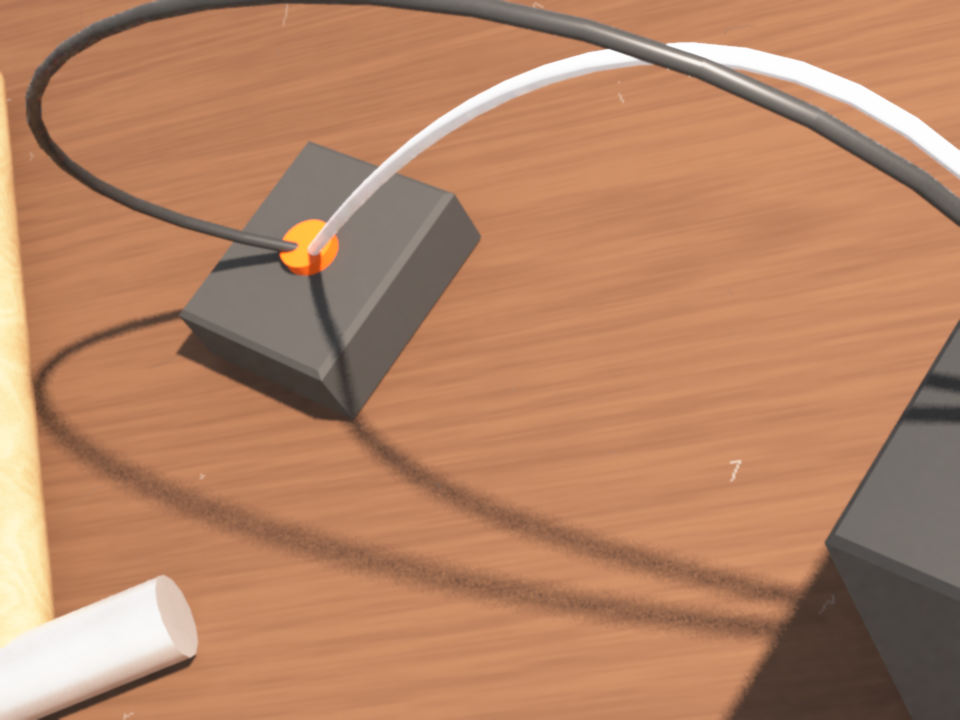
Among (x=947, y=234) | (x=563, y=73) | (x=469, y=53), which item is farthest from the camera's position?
(x=469, y=53)

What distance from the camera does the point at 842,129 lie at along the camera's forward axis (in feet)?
1.162

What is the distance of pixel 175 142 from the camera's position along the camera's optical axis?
0.745 metres

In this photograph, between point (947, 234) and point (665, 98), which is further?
point (665, 98)

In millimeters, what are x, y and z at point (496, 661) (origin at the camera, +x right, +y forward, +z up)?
(5, 576, -87)

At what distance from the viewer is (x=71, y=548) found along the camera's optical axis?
2.158ft

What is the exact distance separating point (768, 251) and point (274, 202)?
0.549 feet

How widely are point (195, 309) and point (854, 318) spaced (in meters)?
0.214

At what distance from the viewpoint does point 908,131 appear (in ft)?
1.202

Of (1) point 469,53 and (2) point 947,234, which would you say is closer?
(2) point 947,234

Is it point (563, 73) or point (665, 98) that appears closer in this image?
point (563, 73)

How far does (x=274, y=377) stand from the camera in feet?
2.148

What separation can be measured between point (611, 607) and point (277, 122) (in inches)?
9.86

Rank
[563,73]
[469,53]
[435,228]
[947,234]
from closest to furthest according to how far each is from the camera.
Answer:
[563,73]
[947,234]
[435,228]
[469,53]

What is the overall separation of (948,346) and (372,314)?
0.780 ft

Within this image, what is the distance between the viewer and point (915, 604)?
1.392ft

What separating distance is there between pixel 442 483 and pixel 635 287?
87 millimetres

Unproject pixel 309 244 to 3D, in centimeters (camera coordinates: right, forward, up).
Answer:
(-5.5, 64.5, 3.7)

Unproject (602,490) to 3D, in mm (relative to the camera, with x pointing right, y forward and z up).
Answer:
(37, 594, -39)

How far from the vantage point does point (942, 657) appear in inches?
17.50

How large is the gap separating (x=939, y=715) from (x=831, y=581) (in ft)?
0.238

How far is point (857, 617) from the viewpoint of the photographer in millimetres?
543

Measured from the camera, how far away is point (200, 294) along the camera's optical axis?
65.8cm
